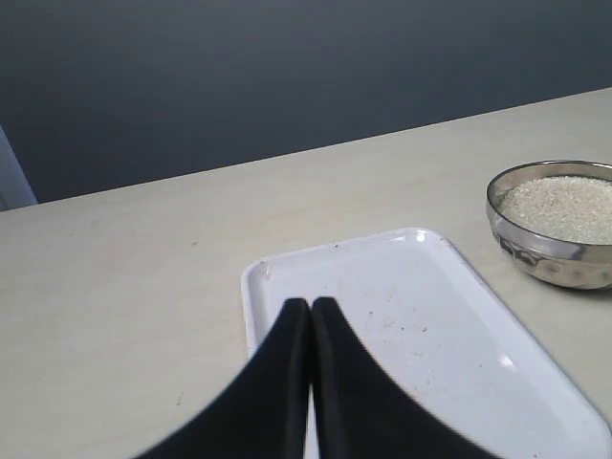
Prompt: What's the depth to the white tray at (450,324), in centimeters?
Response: 37.6

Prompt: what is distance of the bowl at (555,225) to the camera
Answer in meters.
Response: 0.428

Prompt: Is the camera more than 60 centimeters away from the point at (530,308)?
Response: nope

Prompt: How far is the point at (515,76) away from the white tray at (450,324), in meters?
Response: 0.762

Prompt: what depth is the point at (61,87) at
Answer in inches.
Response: 32.2

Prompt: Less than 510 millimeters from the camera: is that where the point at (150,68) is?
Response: nope

